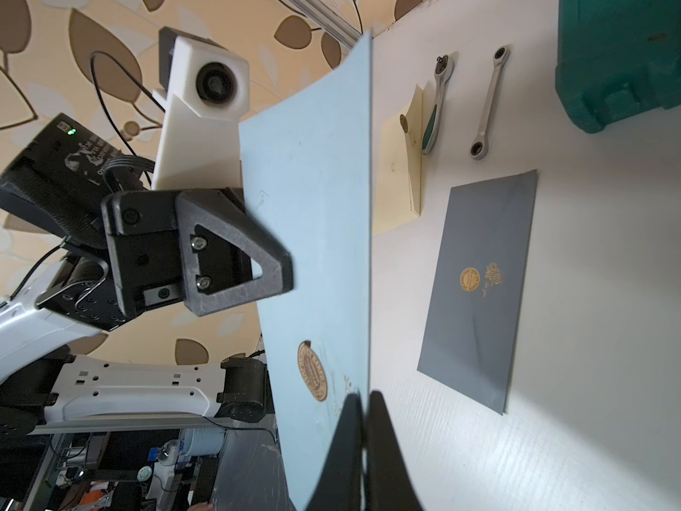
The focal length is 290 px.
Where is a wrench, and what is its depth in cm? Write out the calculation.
Pixel: (488, 102)
Opposite edges: (476, 159), (505, 45)
Apparent size = sqrt((505 - 476)^2 + (159 - 45)^2) = 118 px
Real size: about 14.4 cm
Distance from the camera = focal length * real size / apparent size = 290 * 14.4 / 118 = 35.4 cm
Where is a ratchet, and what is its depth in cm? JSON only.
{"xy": [434, 107], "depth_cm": 44.5}
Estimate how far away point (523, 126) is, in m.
0.319
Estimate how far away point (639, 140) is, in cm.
23.1
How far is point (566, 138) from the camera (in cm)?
27.8
